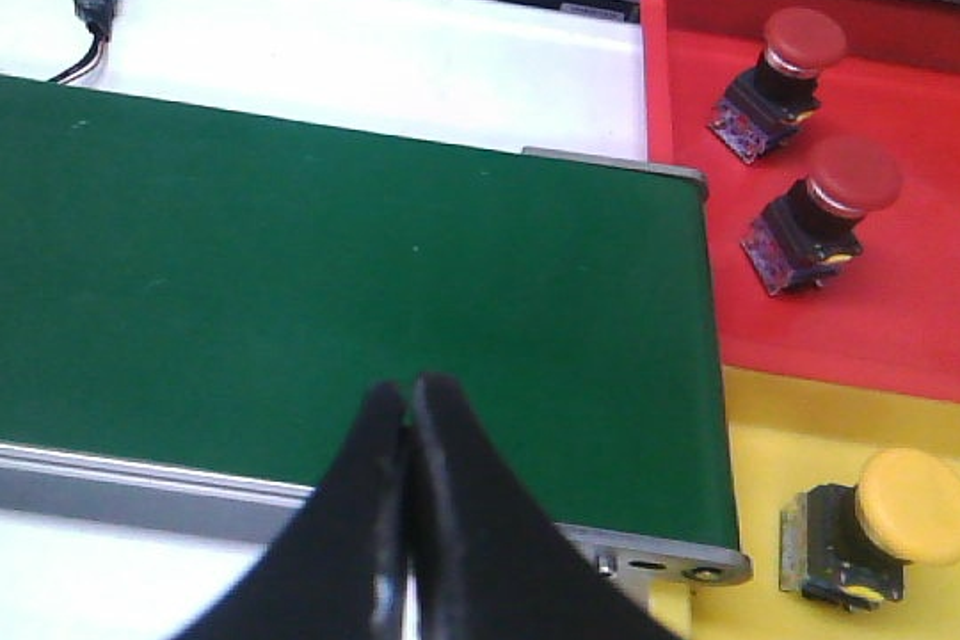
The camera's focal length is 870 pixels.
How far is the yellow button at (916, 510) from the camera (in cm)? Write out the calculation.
True span ≈ 3.6 cm
Edges: (908, 561), (926, 454)
Apparent span = √((926 − 908)² + (561 − 454)²) = 109 px
Depth = focal length × true span / apparent span = 870 × 3.6 / 109 = 28.7 cm
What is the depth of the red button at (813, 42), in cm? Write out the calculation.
True span ≈ 3.6 cm
Edges: (768, 19), (841, 56)
Apparent span = √((841 − 768)² + (56 − 19)²) = 82 px
Depth = focal length × true span / apparent span = 870 × 3.6 / 82 = 38.2 cm
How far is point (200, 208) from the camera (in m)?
0.33
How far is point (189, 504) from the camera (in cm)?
29.3
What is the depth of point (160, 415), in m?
0.28
